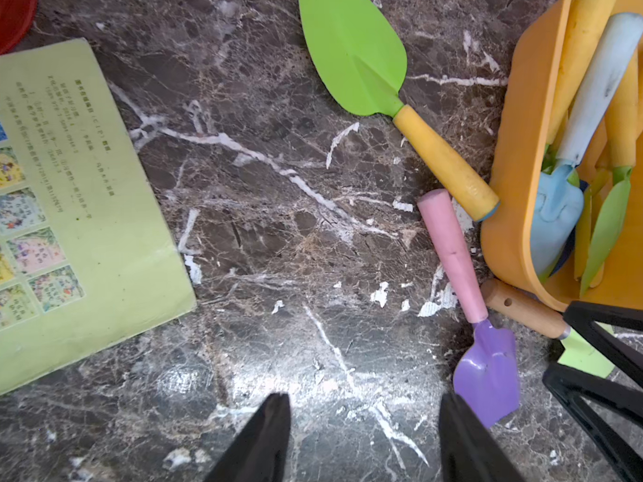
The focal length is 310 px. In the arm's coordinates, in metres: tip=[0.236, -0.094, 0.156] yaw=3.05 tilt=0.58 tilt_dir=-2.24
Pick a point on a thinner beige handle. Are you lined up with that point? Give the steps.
Thinner beige handle: pixel (503, 296)
Spot straight below the gripper: (298, 306)
Error right in the picture: about 0.164 m
Error up in the picture: about 0.001 m
Picture right, in the arm's axes = (cos(yaw), sin(yaw)) = (cos(3.05), sin(3.05)) = (-0.996, 0.091)
Picture up, in the arm's axes = (-sin(yaw), cos(yaw)) = (-0.091, -0.996)
Move = error right * picture right + error up * picture up = 0.164 * (-0.996, 0.091) + 0.001 * (-0.091, -0.996) = (-0.163, 0.014) m
Goal = tip + move = (0.236, -0.094) + (-0.163, 0.014) = (0.073, -0.080) m
Distance to move = sqrt((-0.163)^2 + 0.014^2) = 0.164 m
Lined up (within 0.02 m)? 0.164 >= 0.02, so no
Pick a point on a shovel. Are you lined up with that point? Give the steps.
Shovel: pixel (484, 380)
Spot straight below the gripper: (298, 306)
Error right in the picture: about 0.143 m
Error up in the picture: about -0.060 m
Picture right, in the arm's axes = (cos(yaw), sin(yaw)) = (cos(3.05), sin(3.05)) = (-0.996, 0.091)
Picture up, in the arm's axes = (-sin(yaw), cos(yaw)) = (-0.091, -0.996)
Move = error right * picture right + error up * picture up = 0.143 * (-0.996, 0.091) + (-0.060) * (-0.091, -0.996) = (-0.137, 0.073) m
Goal = tip + move = (0.236, -0.094) + (-0.137, 0.073) = (0.099, -0.021) m
Distance to move = sqrt((-0.137)^2 + 0.073^2) = 0.155 m
Lined up (within 0.02 m)? 0.155 >= 0.02, so no
